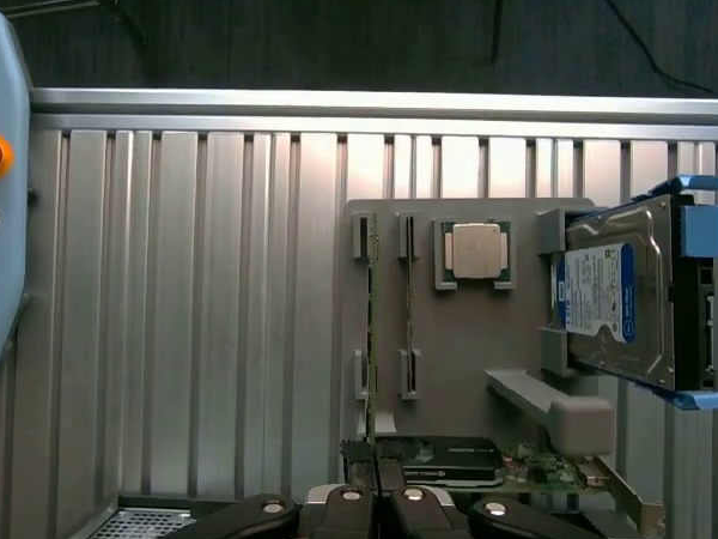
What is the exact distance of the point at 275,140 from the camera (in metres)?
0.401

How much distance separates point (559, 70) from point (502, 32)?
18.6 centimetres

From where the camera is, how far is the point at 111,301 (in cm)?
39.3

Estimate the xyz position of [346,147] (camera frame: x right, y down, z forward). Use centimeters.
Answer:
(-1.1, -10.4, 40.4)

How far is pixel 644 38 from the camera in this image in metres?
1.309

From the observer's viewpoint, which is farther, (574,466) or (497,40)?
(497,40)

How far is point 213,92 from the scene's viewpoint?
0.401 m

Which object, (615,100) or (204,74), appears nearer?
(615,100)

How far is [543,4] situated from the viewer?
4.278 ft

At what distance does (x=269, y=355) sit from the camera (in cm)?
39.1

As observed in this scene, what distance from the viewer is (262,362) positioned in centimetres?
39.1

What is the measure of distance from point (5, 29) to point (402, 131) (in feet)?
1.086

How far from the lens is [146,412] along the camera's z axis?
0.389 m

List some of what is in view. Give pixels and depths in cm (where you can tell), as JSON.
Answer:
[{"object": "ram", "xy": [371, 345]}, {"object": "holder", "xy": [445, 345], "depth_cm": 38.5}, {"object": "slatted metal table", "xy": [206, 286], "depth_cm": 39.4}]

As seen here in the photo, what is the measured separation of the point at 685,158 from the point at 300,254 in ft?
1.097

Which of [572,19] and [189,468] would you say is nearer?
[189,468]

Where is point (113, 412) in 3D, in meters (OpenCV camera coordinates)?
(-0.208, 0.121, 0.389)

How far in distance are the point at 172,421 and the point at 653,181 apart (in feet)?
1.487
